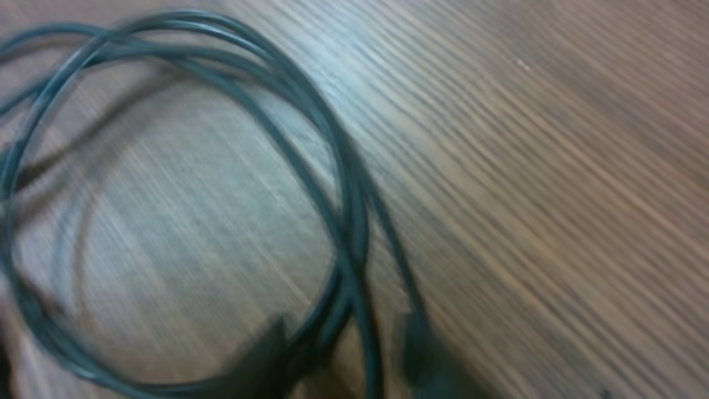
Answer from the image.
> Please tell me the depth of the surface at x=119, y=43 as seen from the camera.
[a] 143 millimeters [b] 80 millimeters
[a]
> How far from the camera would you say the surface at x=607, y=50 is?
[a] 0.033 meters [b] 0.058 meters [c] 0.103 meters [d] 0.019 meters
[c]
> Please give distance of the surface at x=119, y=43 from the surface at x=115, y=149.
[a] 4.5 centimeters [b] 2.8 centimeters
[a]
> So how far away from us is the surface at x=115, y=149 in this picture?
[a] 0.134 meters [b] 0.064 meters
[a]
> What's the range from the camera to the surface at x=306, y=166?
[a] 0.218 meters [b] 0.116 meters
[b]
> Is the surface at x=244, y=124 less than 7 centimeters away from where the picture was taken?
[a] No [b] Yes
[a]
